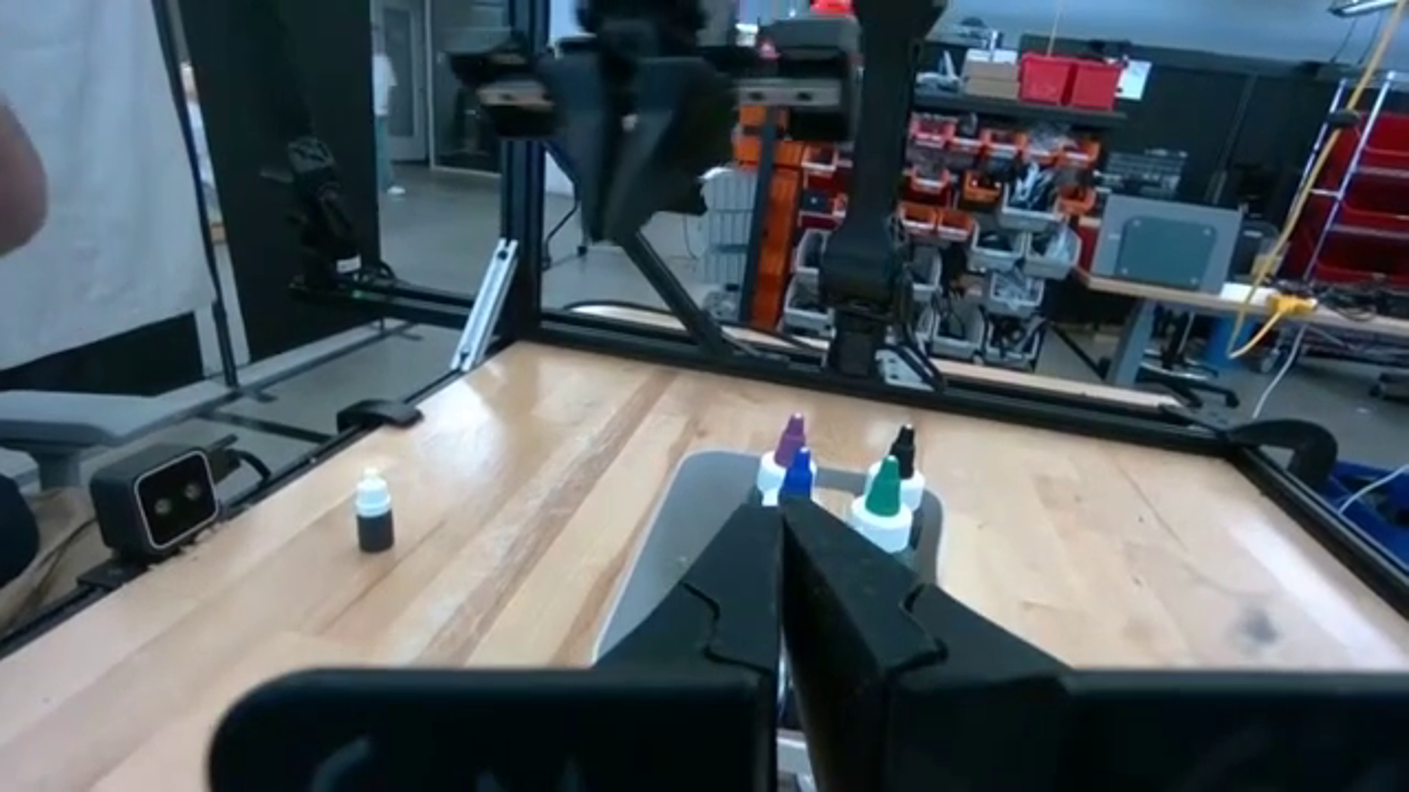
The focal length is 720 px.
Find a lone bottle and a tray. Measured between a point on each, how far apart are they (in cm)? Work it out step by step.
Lone bottle: pixel (375, 513), depth ≈ 39.8 cm
Tray: pixel (694, 496), depth ≈ 38.9 cm
Difference across the image ≈ 17.9 cm
Depth difference = 39.8 − 38.9 = 0.9 cm
Distance = √(difference across the image² + depth difference²) = √(17.9² + 0.9²) = 17.9 cm
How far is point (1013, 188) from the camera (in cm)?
207.1
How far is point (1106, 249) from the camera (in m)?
2.050
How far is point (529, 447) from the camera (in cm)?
55.0
